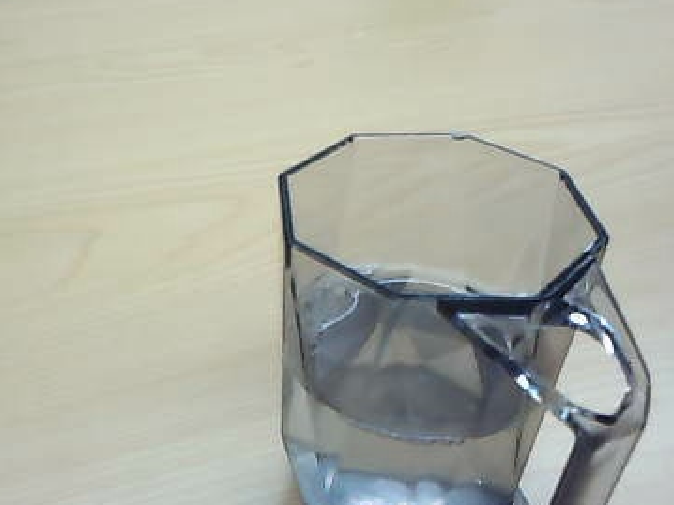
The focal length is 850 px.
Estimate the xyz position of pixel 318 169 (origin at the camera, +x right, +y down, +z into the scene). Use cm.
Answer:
(-0.5, -2.2, 23.1)

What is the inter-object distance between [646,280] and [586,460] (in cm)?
21.1

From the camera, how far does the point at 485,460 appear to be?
0.725 ft

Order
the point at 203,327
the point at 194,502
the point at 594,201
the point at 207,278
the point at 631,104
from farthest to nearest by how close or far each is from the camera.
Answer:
the point at 631,104 > the point at 594,201 > the point at 207,278 > the point at 203,327 > the point at 194,502

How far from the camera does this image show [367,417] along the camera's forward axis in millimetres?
216

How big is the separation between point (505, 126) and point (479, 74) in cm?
7.1

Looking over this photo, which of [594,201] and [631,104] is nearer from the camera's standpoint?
[594,201]

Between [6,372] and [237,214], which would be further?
[237,214]

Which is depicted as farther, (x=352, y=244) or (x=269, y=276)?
(x=269, y=276)

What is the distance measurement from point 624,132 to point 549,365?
1.057ft

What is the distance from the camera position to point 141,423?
0.939ft

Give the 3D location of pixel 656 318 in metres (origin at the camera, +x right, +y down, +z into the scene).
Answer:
(0.125, 0.025, 0.352)

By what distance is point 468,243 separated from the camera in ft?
0.82

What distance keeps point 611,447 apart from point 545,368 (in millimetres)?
21

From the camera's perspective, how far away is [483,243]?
0.816 feet

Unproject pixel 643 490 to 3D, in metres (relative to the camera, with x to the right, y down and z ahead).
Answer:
(0.095, 0.074, 0.281)

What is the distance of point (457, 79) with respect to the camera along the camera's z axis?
1.743 ft

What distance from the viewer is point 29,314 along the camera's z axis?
0.33m

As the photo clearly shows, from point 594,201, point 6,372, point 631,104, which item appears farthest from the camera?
point 631,104

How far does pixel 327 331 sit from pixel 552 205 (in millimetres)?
71

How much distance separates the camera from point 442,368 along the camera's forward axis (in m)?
0.20

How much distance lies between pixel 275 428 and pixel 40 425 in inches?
3.12

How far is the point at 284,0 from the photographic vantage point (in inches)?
24.98
